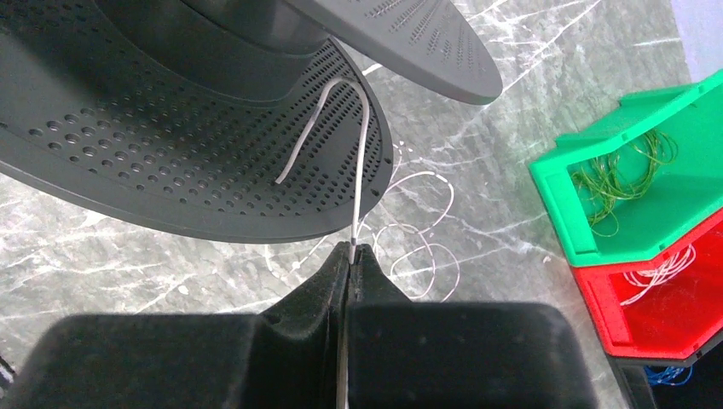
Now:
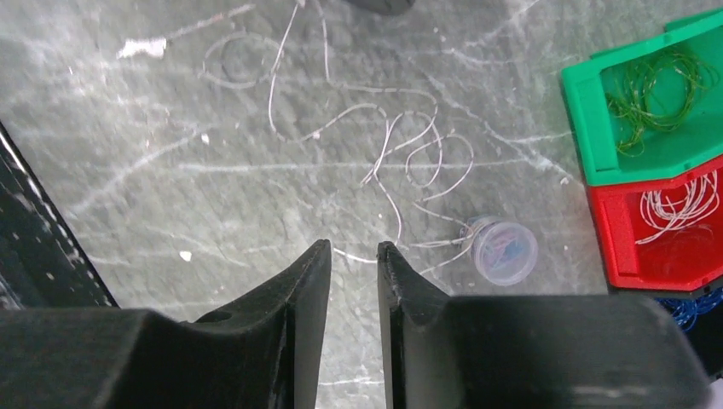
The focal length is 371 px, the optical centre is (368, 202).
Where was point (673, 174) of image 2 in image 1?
[650, 256]
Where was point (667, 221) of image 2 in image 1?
[650, 278]
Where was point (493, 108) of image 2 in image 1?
[468, 205]
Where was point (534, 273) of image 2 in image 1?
hidden
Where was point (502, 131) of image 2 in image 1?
[480, 225]
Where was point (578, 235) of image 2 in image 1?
[567, 306]
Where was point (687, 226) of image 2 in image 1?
[670, 278]
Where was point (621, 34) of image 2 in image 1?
[579, 114]
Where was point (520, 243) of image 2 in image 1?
hidden
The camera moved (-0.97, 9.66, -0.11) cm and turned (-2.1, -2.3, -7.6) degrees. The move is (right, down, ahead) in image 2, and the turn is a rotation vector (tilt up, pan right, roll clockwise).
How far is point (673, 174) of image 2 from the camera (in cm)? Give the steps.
In image 1: (650, 256)
Lens distortion: small
With the camera's turn undone = (650, 256) rotated by (2.1, 2.3, 7.6) degrees = (663, 282)
Disparity in y = 282 − 174 = 108 px
Pixels from centre = 282 − 202 = 80 px
Depth = (focal length × move down − pixels from centre × move ahead) / disparity = (371 × 9.66 − 80 × (-0.11)) / 108 = (3583.86 − (-8.8)) / 108 = 3592.66 / 108 = 33.3 cm
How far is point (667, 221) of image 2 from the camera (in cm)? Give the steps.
In image 1: (650, 278)
Lens distortion: small
With the camera's turn undone = (650, 278) rotated by (2.1, 2.3, 7.6) degrees = (659, 304)
Disparity in y = 304 − 221 = 83 px
Pixels from centre = 304 − 202 = 102 px
Depth = (focal length × move down − pixels from centre × move ahead) / disparity = (371 × 9.66 − 102 × (-0.11)) / 83 = (3583.86 − (-11.22)) / 83 = 3595.08 / 83 = 43.3 cm
